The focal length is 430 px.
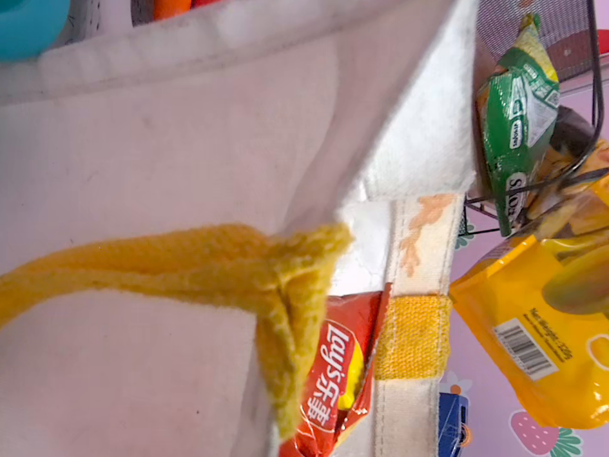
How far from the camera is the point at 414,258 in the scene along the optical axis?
23.4cm

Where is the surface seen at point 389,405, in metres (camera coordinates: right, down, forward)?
(0.046, 0.093, 0.240)

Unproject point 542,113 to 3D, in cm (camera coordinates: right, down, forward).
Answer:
(20.5, -9.0, 44.2)

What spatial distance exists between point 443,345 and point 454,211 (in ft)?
0.24

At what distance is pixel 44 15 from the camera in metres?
0.15

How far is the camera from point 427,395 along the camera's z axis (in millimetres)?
245

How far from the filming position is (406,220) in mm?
220

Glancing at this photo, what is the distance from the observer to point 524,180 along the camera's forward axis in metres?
0.43

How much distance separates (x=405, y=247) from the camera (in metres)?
0.23

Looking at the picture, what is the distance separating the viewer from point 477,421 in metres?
0.79

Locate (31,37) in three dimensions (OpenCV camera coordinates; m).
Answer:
(-0.092, -0.059, 0.141)

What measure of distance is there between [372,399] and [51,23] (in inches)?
8.71

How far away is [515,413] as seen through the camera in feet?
2.50

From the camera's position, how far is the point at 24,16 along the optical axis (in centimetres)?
14.1
